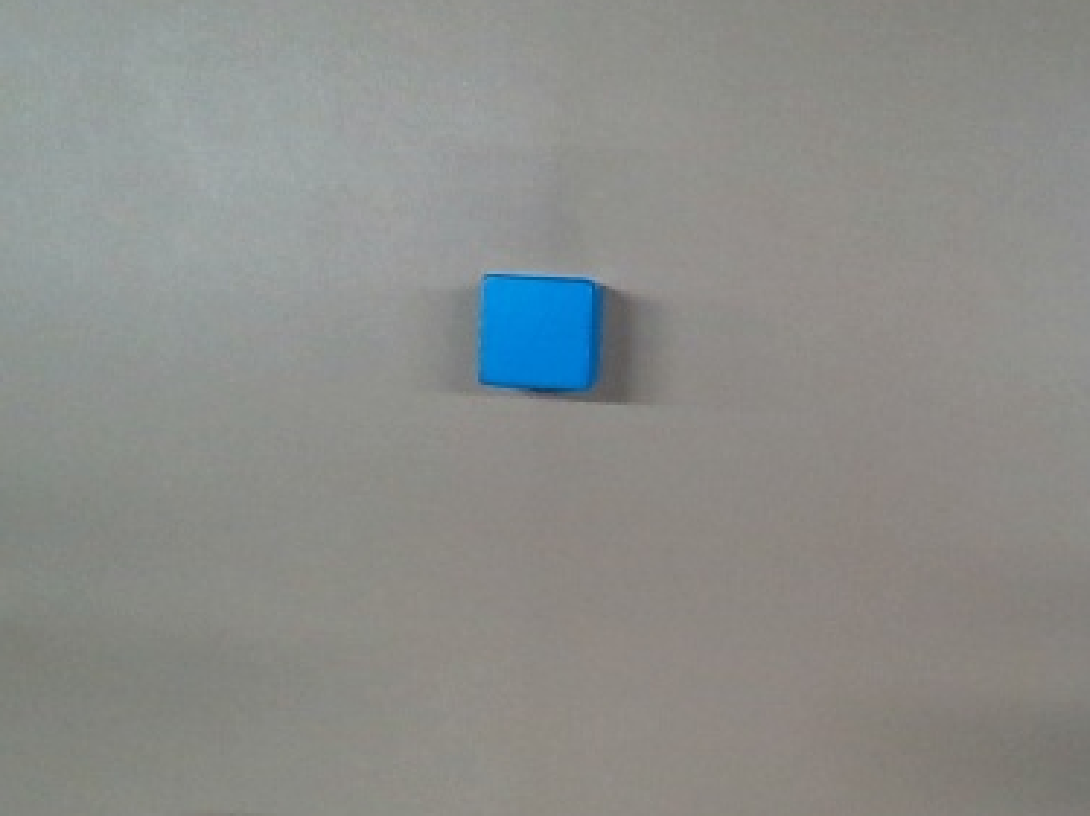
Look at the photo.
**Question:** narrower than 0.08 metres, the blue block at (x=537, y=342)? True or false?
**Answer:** true

